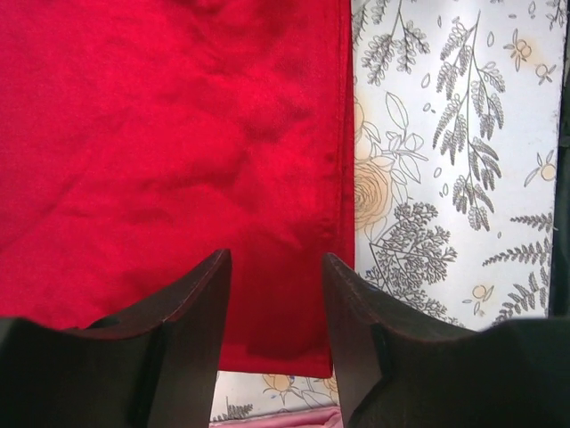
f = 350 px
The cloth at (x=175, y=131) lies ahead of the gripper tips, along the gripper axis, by 7.2 cm.
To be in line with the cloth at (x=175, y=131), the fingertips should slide 5.4 cm to the left.
